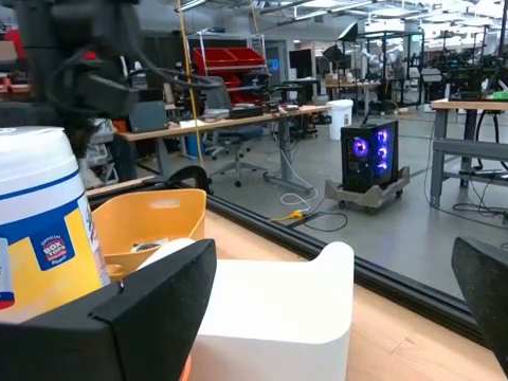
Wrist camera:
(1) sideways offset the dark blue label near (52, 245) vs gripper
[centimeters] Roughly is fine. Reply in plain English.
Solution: Measured sideways from the fingers, the position of the dark blue label near (52, 245) is 13 cm left.
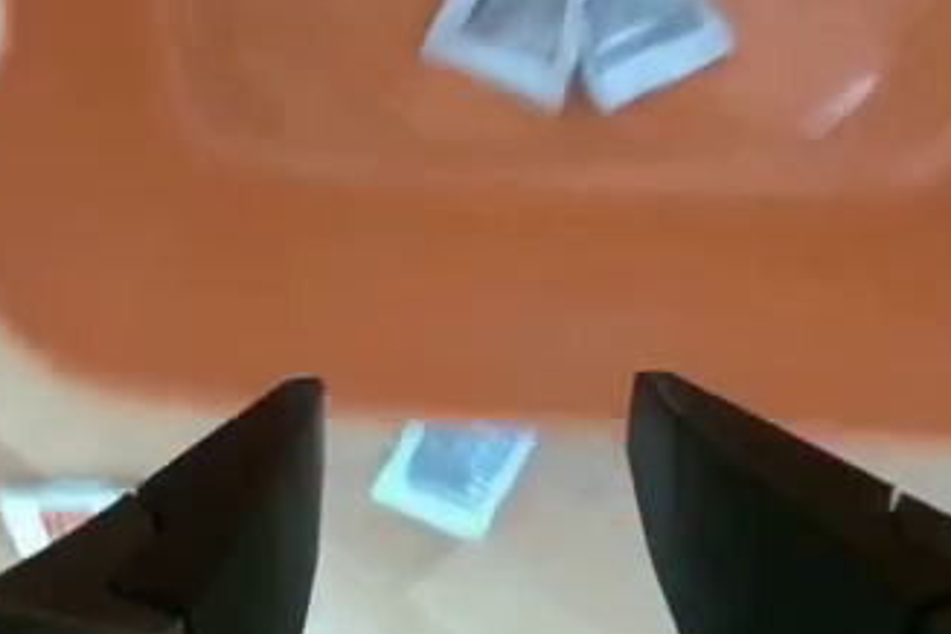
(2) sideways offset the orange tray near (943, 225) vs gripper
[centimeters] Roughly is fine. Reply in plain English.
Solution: Measured sideways from the fingers, the position of the orange tray near (943, 225) is 10 cm right.
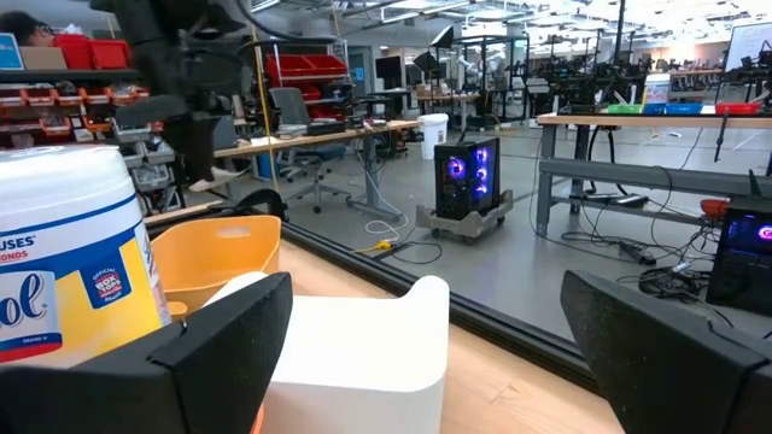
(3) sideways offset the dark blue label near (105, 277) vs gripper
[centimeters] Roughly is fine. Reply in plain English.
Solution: Measured sideways from the fingers, the position of the dark blue label near (105, 277) is 13 cm left.
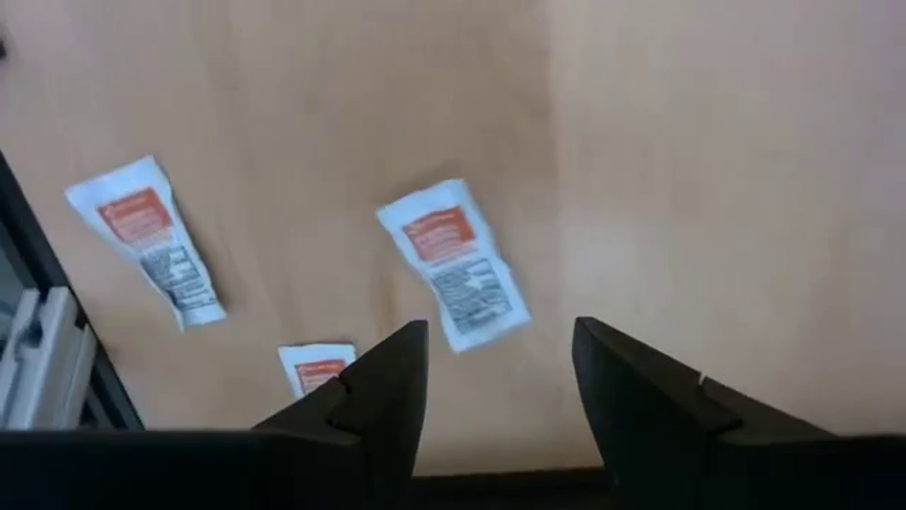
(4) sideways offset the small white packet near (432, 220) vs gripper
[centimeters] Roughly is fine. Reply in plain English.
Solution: Measured sideways from the fingers, the position of the small white packet near (432, 220) is 2 cm left.
